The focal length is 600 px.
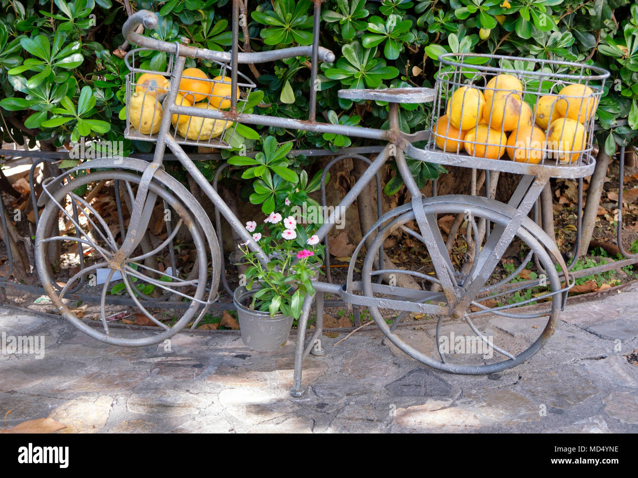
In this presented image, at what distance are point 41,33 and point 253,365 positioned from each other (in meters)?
1.97

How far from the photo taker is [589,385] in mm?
2662

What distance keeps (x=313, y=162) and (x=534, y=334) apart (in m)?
1.57

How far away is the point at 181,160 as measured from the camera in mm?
2685

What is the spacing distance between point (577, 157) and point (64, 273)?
11.0 feet

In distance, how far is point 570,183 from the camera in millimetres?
4827

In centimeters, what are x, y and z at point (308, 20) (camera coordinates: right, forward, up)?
(-5, 280, 102)

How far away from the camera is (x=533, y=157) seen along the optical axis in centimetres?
222

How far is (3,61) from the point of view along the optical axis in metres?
2.90

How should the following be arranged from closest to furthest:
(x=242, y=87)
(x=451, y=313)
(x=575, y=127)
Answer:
(x=575, y=127), (x=451, y=313), (x=242, y=87)

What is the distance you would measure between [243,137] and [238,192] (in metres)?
0.64

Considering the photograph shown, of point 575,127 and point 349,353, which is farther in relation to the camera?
point 349,353

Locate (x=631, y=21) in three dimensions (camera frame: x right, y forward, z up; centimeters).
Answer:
(161, 310, 112)

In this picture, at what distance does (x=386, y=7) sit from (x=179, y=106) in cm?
110

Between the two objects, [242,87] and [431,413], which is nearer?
[431,413]

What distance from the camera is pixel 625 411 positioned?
2.46 m

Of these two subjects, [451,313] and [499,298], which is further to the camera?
[499,298]

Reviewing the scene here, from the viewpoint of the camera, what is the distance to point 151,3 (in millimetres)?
2913

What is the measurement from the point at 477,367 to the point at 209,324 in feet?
5.00

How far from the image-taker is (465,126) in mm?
2300

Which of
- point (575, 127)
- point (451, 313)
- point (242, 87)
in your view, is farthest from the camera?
point (242, 87)

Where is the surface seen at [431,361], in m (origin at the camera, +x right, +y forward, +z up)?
(0.53, 2.84, -0.58)

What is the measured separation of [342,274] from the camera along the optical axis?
3.99 m
